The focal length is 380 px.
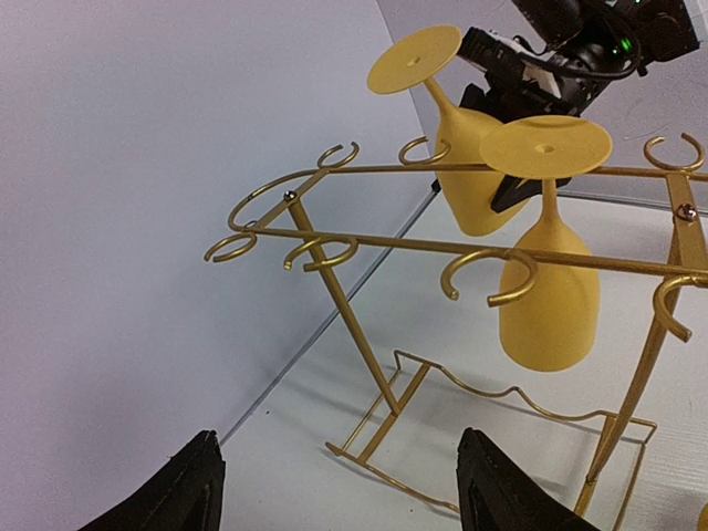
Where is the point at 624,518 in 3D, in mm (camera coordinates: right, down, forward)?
(280, 260, 239)

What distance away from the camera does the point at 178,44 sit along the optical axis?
39.8 centimetres

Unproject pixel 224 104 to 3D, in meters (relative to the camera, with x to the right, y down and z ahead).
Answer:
(-0.163, -0.209, 0.465)

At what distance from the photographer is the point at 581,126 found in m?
0.17

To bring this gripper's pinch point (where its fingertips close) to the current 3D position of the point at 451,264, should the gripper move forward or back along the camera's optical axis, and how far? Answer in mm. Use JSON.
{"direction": "forward", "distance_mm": 38}

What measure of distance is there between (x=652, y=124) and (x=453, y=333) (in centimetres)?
51.8

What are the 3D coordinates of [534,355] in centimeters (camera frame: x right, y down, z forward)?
(14.1, 7.2, 24.8)

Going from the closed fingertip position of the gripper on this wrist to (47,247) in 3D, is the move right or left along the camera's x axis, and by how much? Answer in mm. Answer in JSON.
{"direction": "left", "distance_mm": 330}

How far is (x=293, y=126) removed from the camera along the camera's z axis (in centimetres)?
55.9

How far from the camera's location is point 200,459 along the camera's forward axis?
3.07 inches

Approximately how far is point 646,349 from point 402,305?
0.46 metres

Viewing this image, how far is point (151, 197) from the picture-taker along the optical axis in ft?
1.36

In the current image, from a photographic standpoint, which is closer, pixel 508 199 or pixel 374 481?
pixel 508 199

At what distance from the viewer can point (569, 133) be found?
17.6 cm

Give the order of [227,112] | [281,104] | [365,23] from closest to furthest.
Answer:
1. [227,112]
2. [281,104]
3. [365,23]

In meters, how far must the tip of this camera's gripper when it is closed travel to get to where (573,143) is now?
0.18

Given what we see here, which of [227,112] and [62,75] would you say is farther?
[227,112]

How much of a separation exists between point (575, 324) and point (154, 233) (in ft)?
1.48

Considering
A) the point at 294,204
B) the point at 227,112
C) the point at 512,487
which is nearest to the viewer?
the point at 512,487

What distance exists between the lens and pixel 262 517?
15.55 inches

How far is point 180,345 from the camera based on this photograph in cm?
47.2

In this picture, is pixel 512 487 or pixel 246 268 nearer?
pixel 512 487

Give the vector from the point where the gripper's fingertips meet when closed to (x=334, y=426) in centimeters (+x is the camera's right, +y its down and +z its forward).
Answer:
(-1.3, 17.4, 38.1)

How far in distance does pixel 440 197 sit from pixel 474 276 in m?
0.27

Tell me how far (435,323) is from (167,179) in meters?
0.42

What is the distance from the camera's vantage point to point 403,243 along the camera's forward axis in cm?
16.0

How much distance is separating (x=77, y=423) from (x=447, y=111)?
0.53 m
